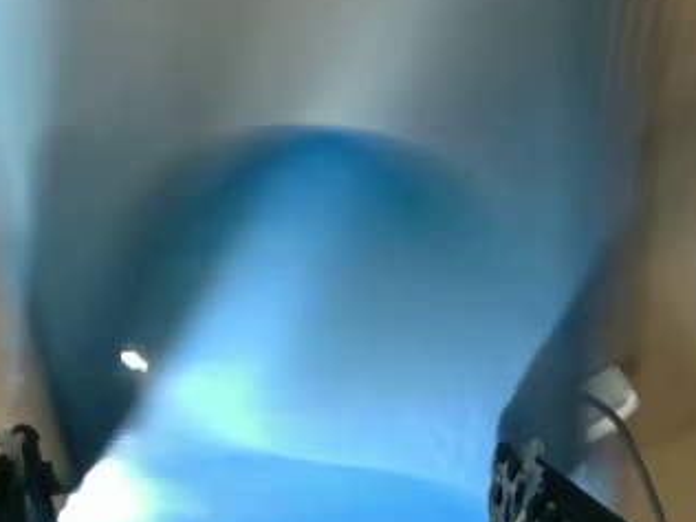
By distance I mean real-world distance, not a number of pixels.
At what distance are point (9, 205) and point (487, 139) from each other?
0.468 feet

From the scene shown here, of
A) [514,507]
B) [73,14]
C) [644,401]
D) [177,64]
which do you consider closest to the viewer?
[514,507]

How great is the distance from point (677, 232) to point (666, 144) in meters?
0.09

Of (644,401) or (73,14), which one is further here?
(644,401)

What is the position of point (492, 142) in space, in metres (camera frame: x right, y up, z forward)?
(0.045, 0.038, 0.232)

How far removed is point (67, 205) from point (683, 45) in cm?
19.4

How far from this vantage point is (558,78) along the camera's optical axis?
22.1 cm

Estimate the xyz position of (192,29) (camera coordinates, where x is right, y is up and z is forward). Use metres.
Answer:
(-0.034, 0.051, 0.153)

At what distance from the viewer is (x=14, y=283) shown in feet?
0.65

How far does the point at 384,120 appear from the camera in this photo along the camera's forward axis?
0.661ft

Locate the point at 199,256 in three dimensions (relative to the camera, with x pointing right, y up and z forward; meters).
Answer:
(-0.044, 0.001, 0.208)

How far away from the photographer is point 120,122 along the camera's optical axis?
0.17m

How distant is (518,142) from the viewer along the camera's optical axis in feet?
0.78

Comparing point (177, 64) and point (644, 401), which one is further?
point (644, 401)

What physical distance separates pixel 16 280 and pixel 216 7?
0.334ft

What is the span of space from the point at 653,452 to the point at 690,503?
0.208ft

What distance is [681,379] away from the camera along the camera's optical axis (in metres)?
0.64

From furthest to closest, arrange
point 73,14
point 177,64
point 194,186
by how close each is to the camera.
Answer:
1. point 194,186
2. point 177,64
3. point 73,14

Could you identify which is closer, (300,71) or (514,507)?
(514,507)

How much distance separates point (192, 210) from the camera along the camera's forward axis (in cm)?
19.9

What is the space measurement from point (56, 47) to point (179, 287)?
8.8 centimetres

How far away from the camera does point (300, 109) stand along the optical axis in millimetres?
186

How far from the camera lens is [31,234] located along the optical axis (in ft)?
0.60
